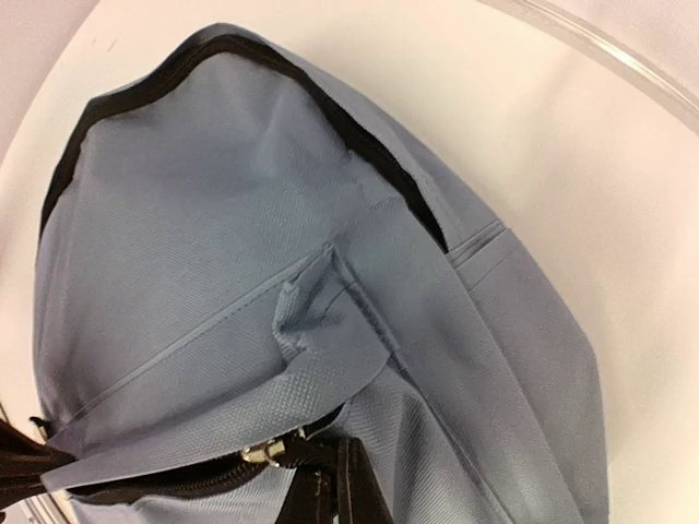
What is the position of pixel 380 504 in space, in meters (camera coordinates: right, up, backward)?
(0.008, -0.048, -0.064)

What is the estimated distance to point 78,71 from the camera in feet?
1.269

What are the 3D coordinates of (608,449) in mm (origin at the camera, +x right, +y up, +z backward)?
(174, -121, -181)

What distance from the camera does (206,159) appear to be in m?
0.164

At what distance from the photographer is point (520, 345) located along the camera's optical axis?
0.138 m

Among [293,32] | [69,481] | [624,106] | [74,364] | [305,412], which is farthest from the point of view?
[293,32]

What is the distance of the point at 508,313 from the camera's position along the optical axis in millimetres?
141

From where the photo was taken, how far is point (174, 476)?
0.121 m

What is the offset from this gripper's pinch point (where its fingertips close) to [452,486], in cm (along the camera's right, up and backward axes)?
(3.6, -2.6, -1.7)

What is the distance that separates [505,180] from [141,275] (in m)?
0.217

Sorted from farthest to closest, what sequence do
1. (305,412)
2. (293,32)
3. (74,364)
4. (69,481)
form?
(293,32)
(74,364)
(69,481)
(305,412)

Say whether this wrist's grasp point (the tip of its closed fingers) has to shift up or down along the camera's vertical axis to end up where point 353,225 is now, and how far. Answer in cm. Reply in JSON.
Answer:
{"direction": "up", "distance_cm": 6.5}

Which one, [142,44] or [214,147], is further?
[142,44]

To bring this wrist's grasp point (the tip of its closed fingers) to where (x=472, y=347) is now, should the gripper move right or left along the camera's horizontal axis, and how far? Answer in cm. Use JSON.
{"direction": "right", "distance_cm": 4.6}

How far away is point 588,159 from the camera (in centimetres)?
20.8

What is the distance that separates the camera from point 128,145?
0.183 m

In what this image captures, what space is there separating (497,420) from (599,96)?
0.235m

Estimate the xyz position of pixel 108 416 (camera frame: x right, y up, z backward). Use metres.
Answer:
(-0.118, -0.078, -0.155)

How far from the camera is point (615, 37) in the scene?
0.703 feet

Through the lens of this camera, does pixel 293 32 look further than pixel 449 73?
Yes

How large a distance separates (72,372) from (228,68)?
19.2cm

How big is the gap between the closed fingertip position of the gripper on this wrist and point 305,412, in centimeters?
1.7

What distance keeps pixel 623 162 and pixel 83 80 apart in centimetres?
58.7

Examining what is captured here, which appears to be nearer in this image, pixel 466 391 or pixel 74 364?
pixel 466 391

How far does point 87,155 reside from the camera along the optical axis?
19.3 centimetres

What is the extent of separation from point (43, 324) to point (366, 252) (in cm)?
21.8

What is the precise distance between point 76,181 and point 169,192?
0.097 meters
